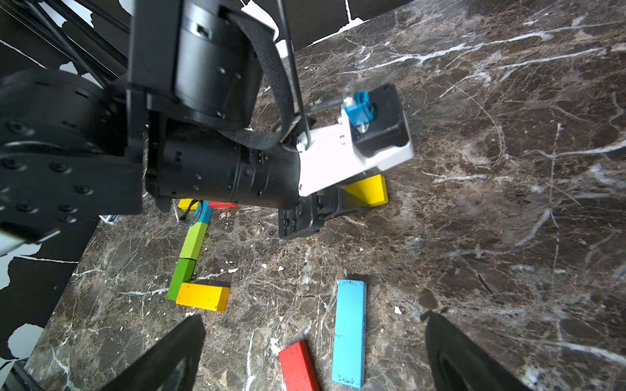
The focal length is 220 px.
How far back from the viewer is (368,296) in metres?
0.235

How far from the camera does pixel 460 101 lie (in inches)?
10.80

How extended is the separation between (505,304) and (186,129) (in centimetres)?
28.2

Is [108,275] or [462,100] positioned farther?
[108,275]

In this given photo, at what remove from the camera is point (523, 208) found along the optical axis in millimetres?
205

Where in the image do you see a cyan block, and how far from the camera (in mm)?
[349,333], 216 mm

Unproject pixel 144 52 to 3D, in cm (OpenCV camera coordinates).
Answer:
(-8.3, -7.0, 11.0)

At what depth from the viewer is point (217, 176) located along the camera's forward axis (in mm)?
159

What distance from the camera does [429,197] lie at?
246 millimetres

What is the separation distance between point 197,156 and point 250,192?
45 millimetres

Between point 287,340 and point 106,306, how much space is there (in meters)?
0.432

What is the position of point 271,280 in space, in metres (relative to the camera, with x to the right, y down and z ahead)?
(-0.051, 0.099, 0.294)

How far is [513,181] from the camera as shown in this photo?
8.52 inches

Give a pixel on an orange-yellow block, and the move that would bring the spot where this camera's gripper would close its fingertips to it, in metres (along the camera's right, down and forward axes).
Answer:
[201, 296], offset (-0.157, 0.079, 0.223)

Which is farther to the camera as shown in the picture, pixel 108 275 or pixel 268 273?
pixel 108 275

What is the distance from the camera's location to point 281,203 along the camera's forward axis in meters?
0.194

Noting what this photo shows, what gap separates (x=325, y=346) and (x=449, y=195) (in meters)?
0.202

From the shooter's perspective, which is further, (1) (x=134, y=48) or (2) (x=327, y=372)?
(2) (x=327, y=372)

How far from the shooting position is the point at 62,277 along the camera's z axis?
1.906ft
